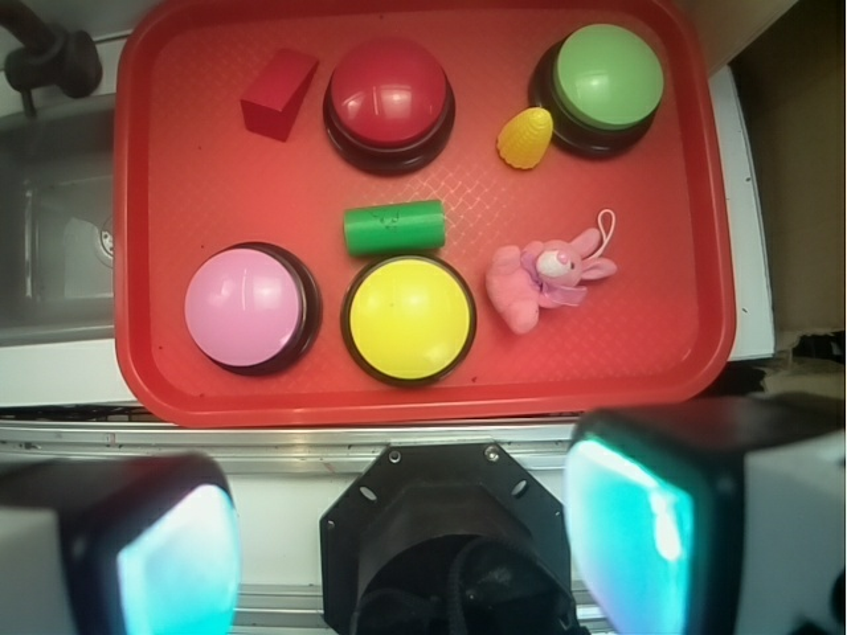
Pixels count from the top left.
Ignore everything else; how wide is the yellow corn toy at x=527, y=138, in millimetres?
42 mm
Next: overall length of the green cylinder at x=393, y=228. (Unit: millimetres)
64 mm
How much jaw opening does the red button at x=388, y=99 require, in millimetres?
79 mm
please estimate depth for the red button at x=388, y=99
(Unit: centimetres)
26.9 cm
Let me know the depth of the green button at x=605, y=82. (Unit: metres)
0.268 m
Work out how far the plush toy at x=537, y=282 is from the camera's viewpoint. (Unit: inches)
10.9 in
